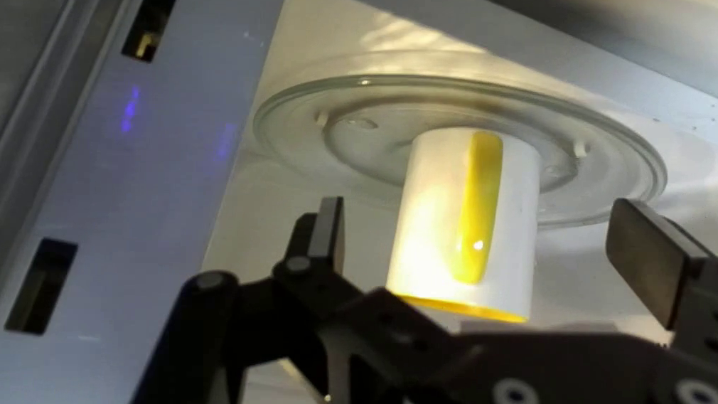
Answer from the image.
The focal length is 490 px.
- Sorting detections by x ascending, would the yellow handle come before or after an object sitting exactly at the image centre?
= after
- In which direction, left or right, would the yellow handle travel across the frame if it were brought toward the middle?
= left
